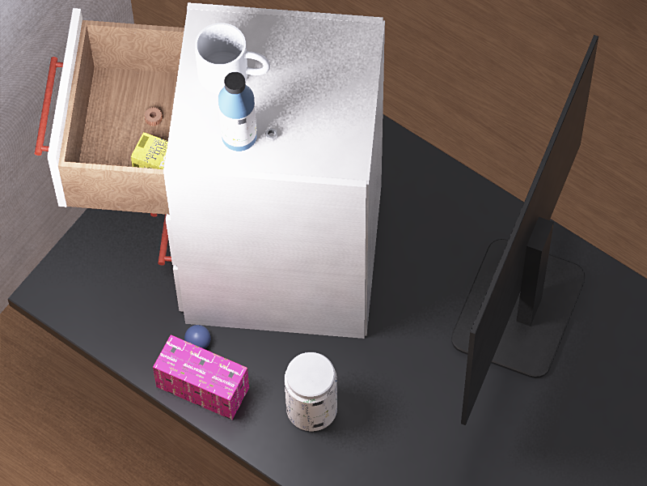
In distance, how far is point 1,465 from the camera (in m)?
4.637

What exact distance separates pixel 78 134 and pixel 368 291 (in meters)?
0.541

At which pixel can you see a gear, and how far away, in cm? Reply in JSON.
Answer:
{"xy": [151, 113], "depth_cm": 375.7}

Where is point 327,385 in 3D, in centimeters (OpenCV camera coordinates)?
(0.6, 22.2, 378.2)

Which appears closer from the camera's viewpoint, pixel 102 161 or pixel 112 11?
pixel 102 161

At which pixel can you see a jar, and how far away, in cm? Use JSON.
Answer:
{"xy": [310, 391], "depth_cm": 377.7}

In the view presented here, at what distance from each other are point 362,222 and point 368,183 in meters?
0.110

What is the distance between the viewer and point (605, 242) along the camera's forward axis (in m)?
4.844

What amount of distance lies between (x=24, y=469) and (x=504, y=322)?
122.6 centimetres

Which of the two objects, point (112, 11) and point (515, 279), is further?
point (112, 11)

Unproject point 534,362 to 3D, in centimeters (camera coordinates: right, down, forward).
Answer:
(34.4, 19.5, 393.7)

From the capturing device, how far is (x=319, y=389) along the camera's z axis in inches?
148.76

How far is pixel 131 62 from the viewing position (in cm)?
378.3

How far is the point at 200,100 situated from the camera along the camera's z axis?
358.3cm

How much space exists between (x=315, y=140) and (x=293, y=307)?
42.8 centimetres

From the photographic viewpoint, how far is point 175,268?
12.622 feet

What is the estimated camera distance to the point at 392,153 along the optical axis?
4.131m

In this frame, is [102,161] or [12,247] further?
[12,247]

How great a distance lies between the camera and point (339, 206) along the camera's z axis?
357.1cm
